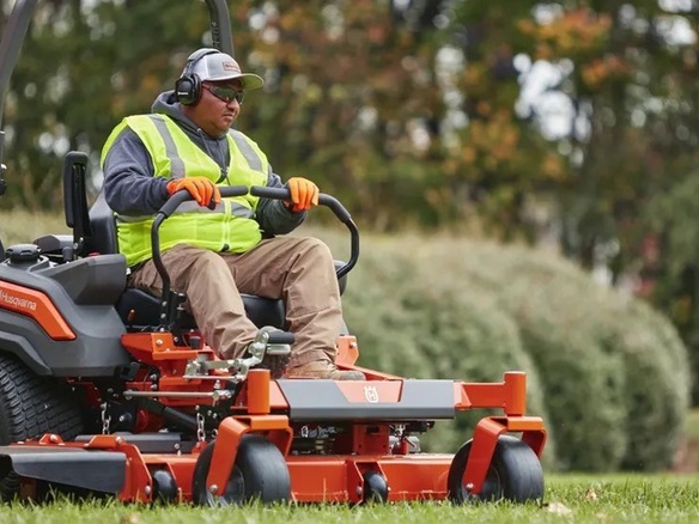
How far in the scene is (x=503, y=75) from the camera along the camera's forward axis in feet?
158

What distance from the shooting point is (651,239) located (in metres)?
48.4

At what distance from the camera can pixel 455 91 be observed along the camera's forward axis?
48520 mm

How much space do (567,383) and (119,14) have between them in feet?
36.3

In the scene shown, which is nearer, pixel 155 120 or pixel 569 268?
pixel 155 120

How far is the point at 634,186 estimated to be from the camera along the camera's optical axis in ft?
162

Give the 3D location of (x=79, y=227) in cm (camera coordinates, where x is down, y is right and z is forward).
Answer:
(-15, -120, 1564)

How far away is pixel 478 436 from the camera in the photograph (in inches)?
563

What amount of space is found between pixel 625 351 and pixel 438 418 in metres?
20.2

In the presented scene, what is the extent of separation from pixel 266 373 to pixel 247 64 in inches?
1182

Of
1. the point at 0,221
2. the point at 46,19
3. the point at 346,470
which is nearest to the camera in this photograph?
the point at 346,470

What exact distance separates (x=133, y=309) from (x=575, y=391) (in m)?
18.1

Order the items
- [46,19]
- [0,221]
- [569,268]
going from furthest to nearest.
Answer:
[46,19] > [569,268] > [0,221]

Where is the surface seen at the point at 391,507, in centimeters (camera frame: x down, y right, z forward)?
(94, 16, 1342)

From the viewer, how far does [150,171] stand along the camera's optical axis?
15.2 m

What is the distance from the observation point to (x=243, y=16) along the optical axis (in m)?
42.5

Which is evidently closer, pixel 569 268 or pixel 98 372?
pixel 98 372

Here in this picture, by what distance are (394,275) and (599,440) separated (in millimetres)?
2747

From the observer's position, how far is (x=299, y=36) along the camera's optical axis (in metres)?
43.6

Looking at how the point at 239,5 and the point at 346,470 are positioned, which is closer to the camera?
the point at 346,470

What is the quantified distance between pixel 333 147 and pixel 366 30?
264 cm

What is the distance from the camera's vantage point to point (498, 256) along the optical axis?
35.2m

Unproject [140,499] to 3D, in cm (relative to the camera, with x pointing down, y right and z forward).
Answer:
(91, -80, 1347)
